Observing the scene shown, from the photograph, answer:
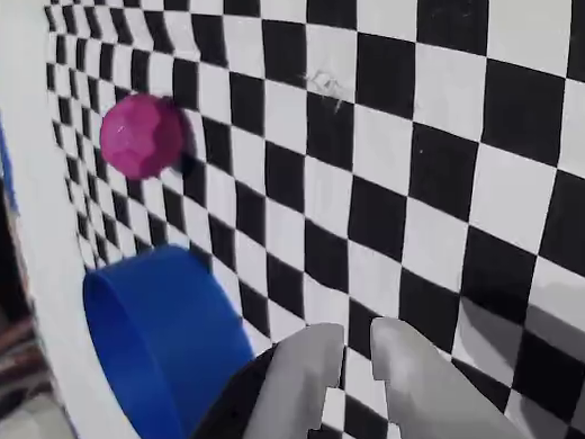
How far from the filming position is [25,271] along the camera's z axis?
0.618 metres

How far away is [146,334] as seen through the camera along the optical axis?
0.228m

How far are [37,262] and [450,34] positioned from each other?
1.677ft

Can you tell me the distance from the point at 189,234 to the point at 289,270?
0.234 ft

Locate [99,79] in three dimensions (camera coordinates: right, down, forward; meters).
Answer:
(-0.099, -0.072, 0.295)

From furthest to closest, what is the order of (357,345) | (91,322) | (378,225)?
(91,322) > (357,345) > (378,225)

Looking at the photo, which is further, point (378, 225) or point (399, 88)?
point (378, 225)

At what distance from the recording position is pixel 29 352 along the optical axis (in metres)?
1.223

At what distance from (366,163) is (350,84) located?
0.071ft

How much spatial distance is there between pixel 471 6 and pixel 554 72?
2.4 cm

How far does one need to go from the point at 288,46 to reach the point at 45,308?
19.92 inches

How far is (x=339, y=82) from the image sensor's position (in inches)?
6.41

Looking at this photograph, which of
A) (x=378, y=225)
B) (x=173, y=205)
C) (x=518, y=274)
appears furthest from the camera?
(x=173, y=205)

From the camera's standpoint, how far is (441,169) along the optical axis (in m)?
0.144

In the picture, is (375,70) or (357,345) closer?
(375,70)

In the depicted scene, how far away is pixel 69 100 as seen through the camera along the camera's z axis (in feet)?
1.131

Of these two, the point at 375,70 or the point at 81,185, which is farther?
the point at 81,185

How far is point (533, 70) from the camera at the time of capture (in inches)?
4.58

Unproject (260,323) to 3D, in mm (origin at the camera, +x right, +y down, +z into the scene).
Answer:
(-12, 40, 235)

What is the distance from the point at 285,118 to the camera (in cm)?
18.6

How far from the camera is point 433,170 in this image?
0.146 m

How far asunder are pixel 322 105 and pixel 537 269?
0.249ft

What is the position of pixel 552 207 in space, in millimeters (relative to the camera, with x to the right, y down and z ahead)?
(55, -3, 122)
